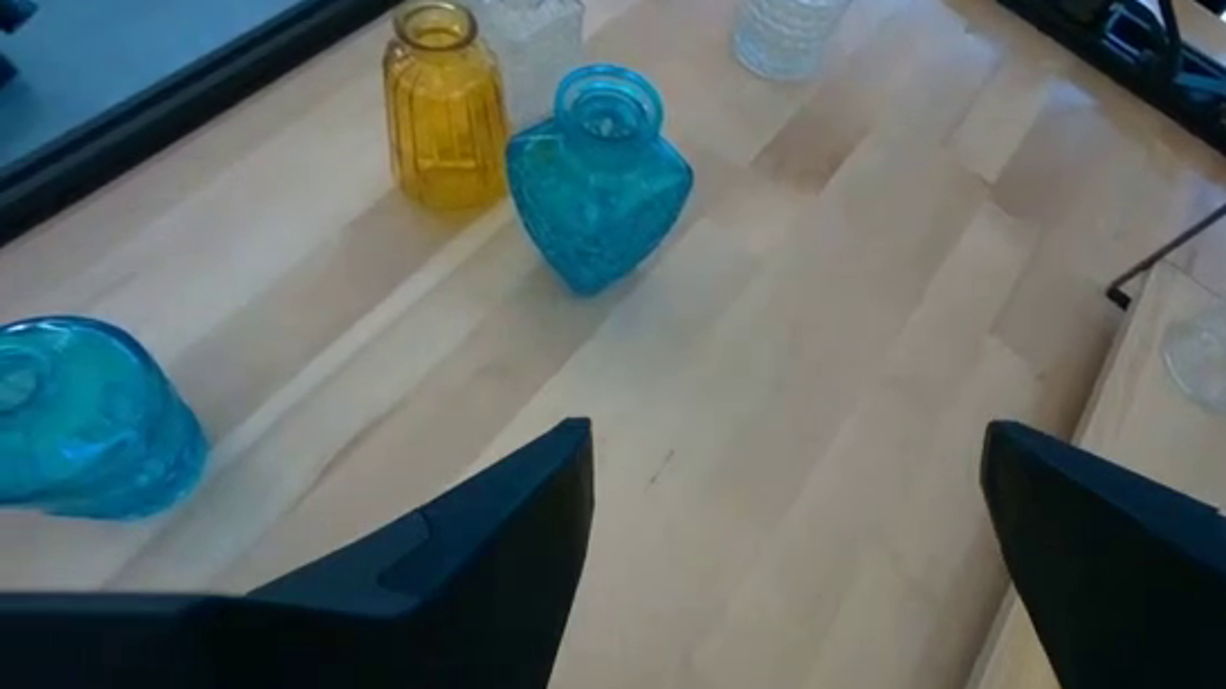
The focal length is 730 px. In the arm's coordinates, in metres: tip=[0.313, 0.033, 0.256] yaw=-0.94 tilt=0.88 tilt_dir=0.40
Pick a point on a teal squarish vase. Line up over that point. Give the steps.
Teal squarish vase: at (102, 447)
Where the gripper would land: (595, 629)
Error right in the picture ≈ -0.185 m
Error up in the picture ≈ 0.047 m
Picture right, in the arm's axes = (cos(yaw), sin(yaw)) = (cos(-0.94), sin(-0.94)) = (0.590, -0.808)
Picture up, in the arm's axes = (-sin(yaw), cos(yaw)) = (0.808, 0.590)
Move = error right × picture right + error up × picture up = -0.185 × (0.590, -0.808) + 0.047 × (0.808, 0.590) = (-0.071, 0.177) m
New position = tip + move = (0.313, 0.033) + (-0.071, 0.177) = (0.242, 0.210) m
Distance to move = √((-0.071)² + 0.177²) = 0.191 m
Lined up already (within 0.02 m)? 0.191 ≥ 0.02, so no
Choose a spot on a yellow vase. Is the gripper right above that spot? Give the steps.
Yellow vase: at (441, 70)
Where the gripper would land: (595, 629)
Error right in the picture ≈ -0.102 m
Error up in the picture ≈ 0.230 m
Picture right, in the arm's axes = (cos(yaw), sin(yaw)) = (cos(-0.94), sin(-0.94)) = (0.590, -0.808)
Picture up, in the arm's axes = (-sin(yaw), cos(yaw)) = (0.808, 0.590)
Move = error right × picture right + error up × picture up = -0.102 × (0.590, -0.808) + 0.230 × (0.808, 0.590) = (0.126, 0.218) m
New position = tip + move = (0.313, 0.033) + (0.126, 0.218) = (0.439, 0.251) m
Distance to move = √(0.126² + 0.218²) = 0.252 m
Lined up (within 0.02 m)? 0.252 ≥ 0.02, so no
